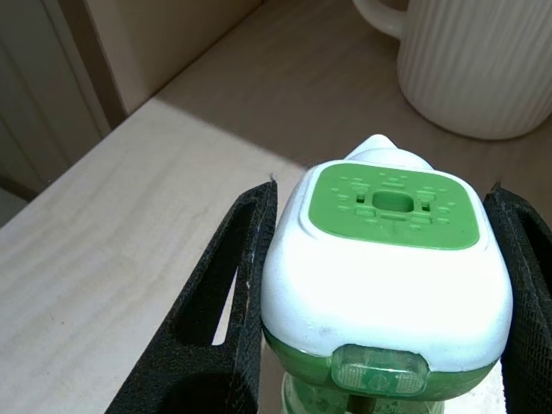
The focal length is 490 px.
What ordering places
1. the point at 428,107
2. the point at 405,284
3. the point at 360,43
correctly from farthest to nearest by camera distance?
the point at 360,43
the point at 428,107
the point at 405,284

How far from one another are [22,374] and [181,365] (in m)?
0.128

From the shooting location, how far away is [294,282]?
0.092 metres

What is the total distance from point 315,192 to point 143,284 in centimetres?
11.7

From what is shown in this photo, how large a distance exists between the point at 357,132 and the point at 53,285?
0.496ft

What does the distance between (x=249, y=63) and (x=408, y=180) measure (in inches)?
7.18

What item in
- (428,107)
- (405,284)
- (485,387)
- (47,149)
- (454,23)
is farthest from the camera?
(47,149)

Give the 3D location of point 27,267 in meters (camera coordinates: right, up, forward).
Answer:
(-0.097, -0.024, 0.205)

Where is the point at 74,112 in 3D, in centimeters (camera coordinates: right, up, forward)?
(-29.8, 14.1, 77.2)

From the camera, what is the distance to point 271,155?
23.6 centimetres

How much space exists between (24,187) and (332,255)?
1247 mm

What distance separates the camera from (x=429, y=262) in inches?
3.52

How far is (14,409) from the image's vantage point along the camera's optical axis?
176 mm

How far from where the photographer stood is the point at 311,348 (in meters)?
0.090

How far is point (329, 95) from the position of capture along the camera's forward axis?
25.9 centimetres

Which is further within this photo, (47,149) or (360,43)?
(47,149)

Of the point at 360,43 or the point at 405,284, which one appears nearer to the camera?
the point at 405,284

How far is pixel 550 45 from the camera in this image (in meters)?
0.195

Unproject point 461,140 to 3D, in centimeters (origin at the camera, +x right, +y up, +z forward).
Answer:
(9.6, 3.4, 24.2)

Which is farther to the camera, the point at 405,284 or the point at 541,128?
the point at 541,128

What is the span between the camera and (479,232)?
0.314ft

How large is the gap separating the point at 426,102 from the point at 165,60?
0.443 ft

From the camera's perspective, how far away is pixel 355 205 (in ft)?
0.336
